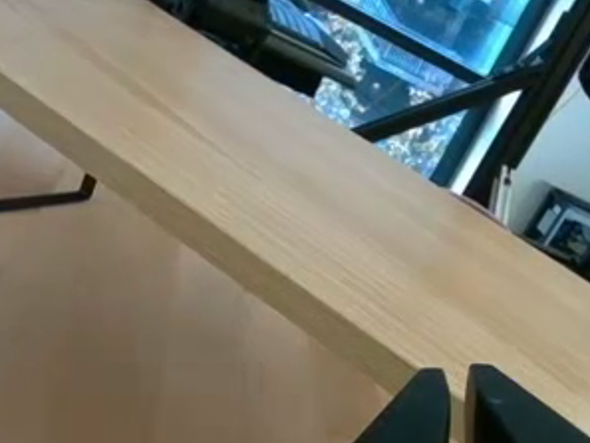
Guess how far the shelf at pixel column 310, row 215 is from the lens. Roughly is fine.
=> about 24 centimeters
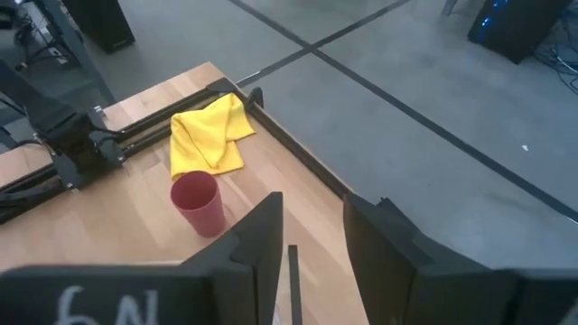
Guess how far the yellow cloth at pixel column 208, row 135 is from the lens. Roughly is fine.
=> about 68 centimeters
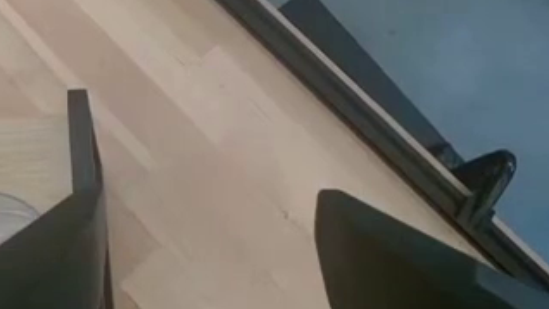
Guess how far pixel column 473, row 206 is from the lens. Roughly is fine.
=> about 53 centimeters
